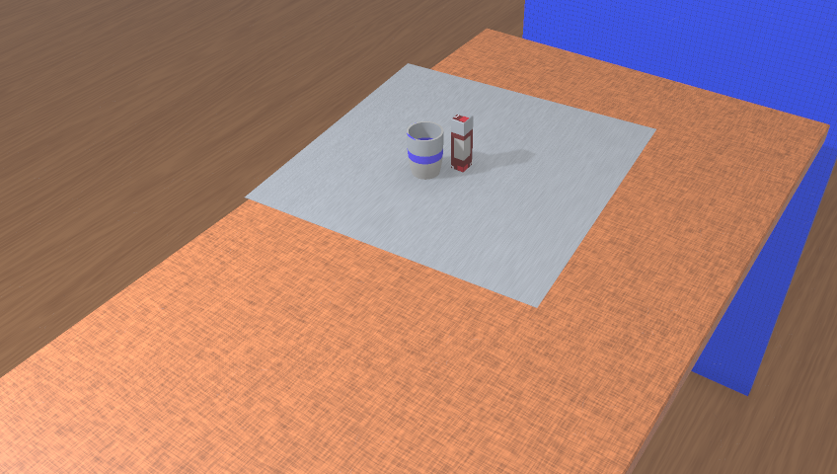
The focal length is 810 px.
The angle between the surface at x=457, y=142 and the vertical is 0°.
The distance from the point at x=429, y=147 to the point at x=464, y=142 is 4.7 centimetres.
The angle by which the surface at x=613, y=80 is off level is 0°.
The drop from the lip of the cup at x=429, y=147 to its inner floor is 5.8 centimetres.
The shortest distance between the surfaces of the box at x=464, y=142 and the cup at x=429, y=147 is 1.0 centimetres.
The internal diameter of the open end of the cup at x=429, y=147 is 4.1 centimetres.
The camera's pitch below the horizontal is 40°.
